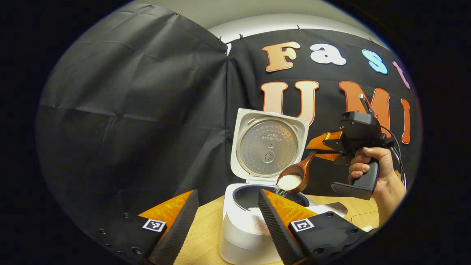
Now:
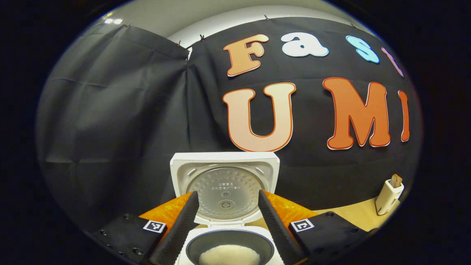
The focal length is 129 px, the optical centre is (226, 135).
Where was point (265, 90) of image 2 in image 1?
[296, 85]
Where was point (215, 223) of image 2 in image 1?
[253, 178]
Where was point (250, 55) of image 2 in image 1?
[285, 57]
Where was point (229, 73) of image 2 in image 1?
[267, 69]
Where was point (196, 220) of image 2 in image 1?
[237, 173]
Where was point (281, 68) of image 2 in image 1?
[308, 70]
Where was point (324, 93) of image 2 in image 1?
[340, 92]
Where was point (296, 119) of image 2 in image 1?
[317, 108]
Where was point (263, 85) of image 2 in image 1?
[294, 80]
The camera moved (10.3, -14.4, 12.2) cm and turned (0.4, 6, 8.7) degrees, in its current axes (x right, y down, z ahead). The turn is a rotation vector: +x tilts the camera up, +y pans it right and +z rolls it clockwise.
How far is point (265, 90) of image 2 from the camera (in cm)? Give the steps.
In image 1: (296, 85)
Lens distortion: too large to triangulate
Depth by eye ≈ 51.4 cm
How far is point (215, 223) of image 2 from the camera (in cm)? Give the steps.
In image 1: (253, 178)
Lens distortion: too large to triangulate
Depth by eye ≈ 30.0 cm
